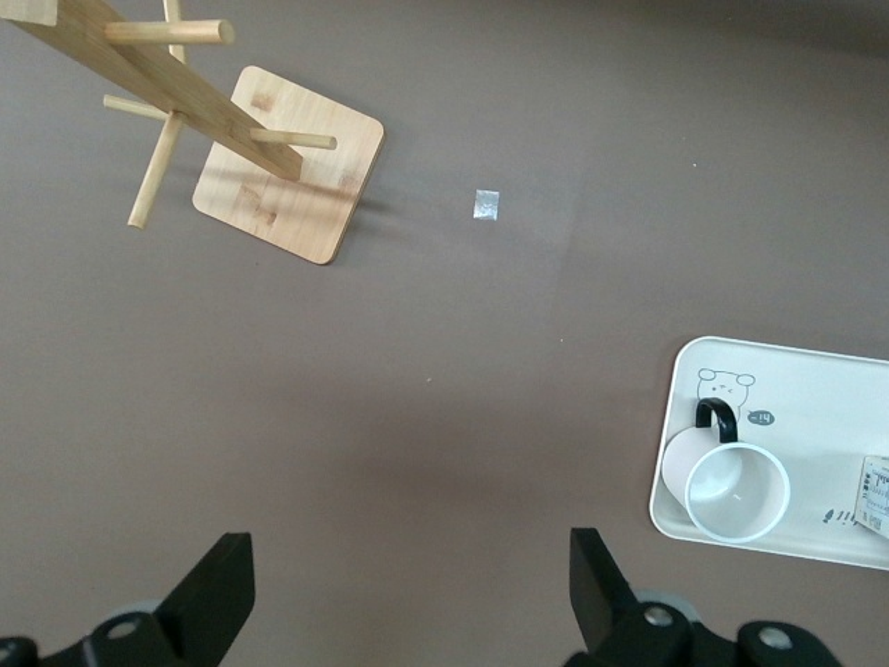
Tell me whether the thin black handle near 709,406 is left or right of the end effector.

Right, as far as I can tell.

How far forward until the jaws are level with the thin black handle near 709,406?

35.2 cm forward.

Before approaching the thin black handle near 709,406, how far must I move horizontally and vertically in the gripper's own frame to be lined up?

It's 26.1 cm right and 3.3 cm down.

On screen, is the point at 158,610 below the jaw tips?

Yes.

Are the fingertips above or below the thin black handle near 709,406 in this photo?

The fingertips appear below the thin black handle near 709,406 in the photo.

